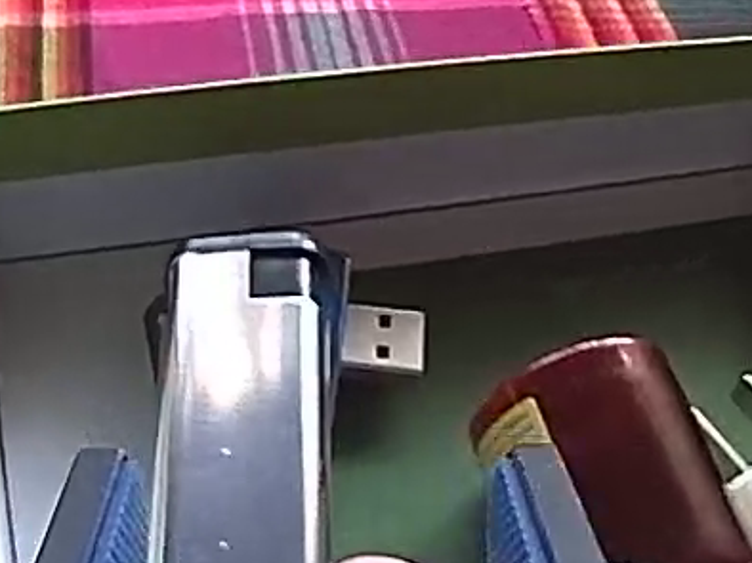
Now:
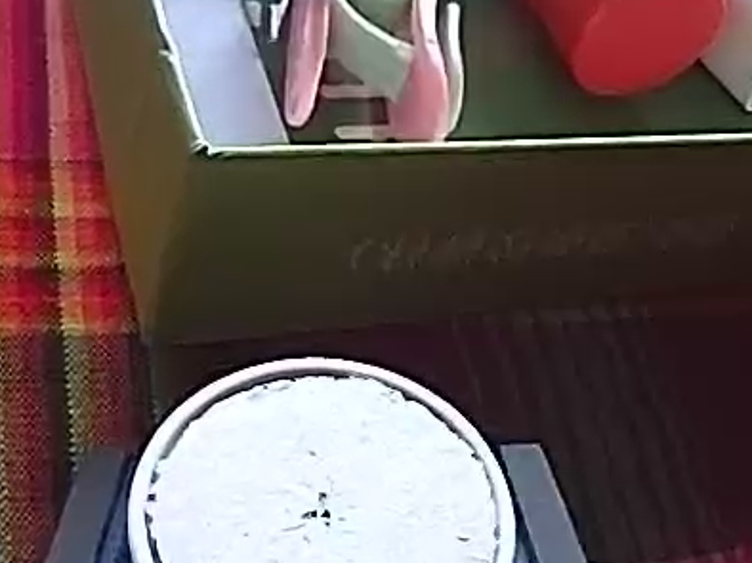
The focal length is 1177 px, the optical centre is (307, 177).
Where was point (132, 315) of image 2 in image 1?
out of view
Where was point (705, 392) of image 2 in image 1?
out of view
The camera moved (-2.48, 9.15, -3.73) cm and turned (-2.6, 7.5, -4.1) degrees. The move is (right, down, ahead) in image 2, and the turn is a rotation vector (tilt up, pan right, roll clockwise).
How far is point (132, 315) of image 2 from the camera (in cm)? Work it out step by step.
Same point in image 1: out of view, so can't triangulate
Depth by eye: about 14.4 cm
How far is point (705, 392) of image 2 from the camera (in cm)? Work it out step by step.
Same point in image 1: out of view, so can't triangulate
Depth by eye: about 15.9 cm
